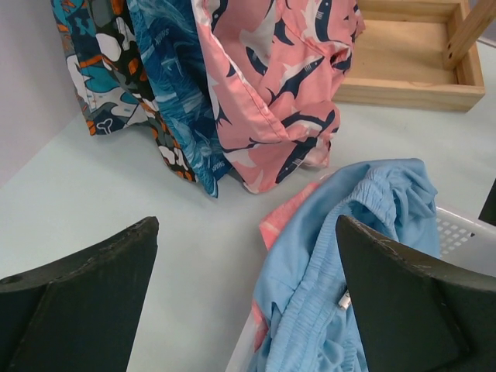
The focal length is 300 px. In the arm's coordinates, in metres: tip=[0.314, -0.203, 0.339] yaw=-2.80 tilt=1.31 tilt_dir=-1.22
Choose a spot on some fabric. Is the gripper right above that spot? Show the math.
Fabric: pixel (388, 194)
Where the gripper would land: (261, 279)
Offset right in the image ≈ 0.137 m
Offset up in the image ≈ 0.077 m
Image right, in the arm's axes = (cos(yaw), sin(yaw)) = (cos(-2.80), sin(-2.80)) = (-0.942, -0.335)
Image up, in the arm's axes = (-sin(yaw), cos(yaw)) = (0.335, -0.942)
Move = offset right * image right + offset up * image up = 0.137 * (-0.942, -0.335) + 0.077 * (0.335, -0.942) = (-0.103, -0.118) m
Goal = tip + move = (0.314, -0.203) + (-0.103, -0.118) = (0.211, -0.321) m
Length of the move = sqrt((-0.103)^2 + (-0.118)^2) = 0.157 m
Lined up (within 0.02 m)? 0.157 >= 0.02, so no
